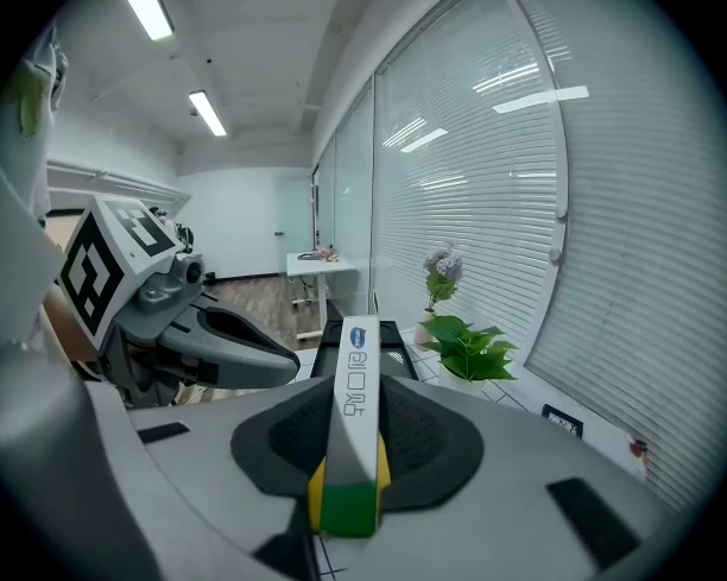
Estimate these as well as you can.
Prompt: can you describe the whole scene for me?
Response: a grey gripper with dark pads holds a long white and green package in the foreground, and another gripper with a black and white marker cube is off to the left. a leafy green plant and some pale purple flowers stand near the blinds on the right. behind them is a white room with a wood-look floor, a white table and ceiling lights.

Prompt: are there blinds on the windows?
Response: yes, there are white blinds along the right side.

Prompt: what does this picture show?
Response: a gripper holding a slim white and green package with yellow edges above a table in a bright white room.

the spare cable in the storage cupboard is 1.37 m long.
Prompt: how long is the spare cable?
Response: the spare cable is 1.37 m long.

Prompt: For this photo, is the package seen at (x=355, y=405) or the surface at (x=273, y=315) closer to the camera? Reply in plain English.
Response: The package seen at (x=355, y=405) is closer to the camera.

